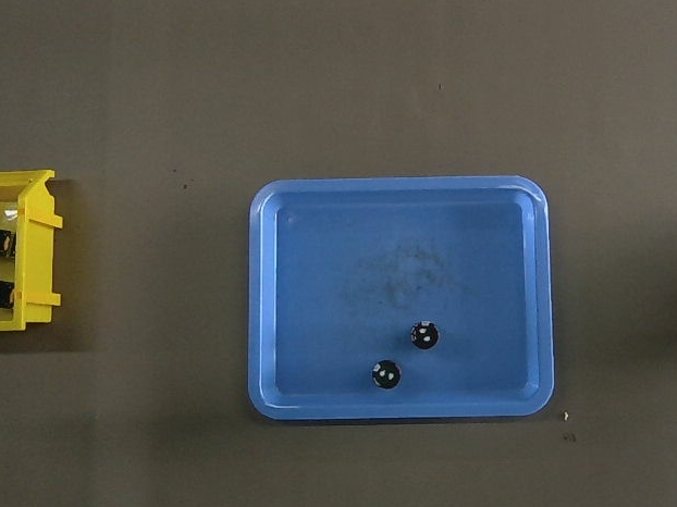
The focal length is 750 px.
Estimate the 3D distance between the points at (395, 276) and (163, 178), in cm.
29.4
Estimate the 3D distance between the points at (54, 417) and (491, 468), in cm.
49.0
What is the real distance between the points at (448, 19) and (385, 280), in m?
0.320
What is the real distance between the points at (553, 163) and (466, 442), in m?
0.335
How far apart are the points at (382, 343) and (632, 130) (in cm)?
38.4
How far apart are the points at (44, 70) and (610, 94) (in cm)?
66.8
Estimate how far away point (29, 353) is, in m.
0.842
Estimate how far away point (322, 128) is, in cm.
87.6
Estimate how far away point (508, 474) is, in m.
0.831
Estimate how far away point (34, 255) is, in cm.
78.4
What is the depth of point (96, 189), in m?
0.859
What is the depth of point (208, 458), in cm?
83.7
